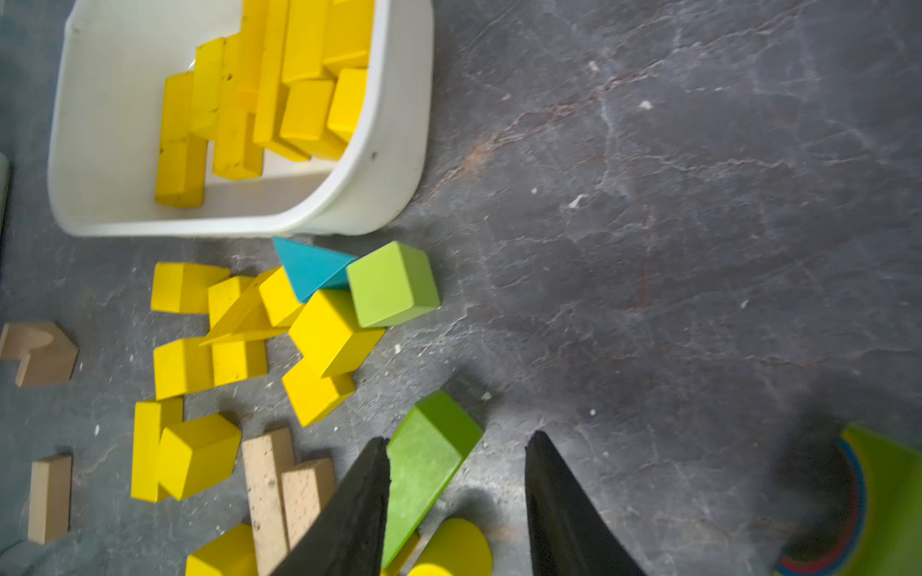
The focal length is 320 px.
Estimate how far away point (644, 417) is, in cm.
13.2
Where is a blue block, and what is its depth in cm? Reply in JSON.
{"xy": [315, 267], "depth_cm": 16.3}
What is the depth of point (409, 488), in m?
0.135
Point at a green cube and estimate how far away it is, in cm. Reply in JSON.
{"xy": [392, 282], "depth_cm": 14.5}
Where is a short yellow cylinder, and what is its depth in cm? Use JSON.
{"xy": [456, 555], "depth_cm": 13.4}
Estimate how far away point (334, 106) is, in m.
0.164
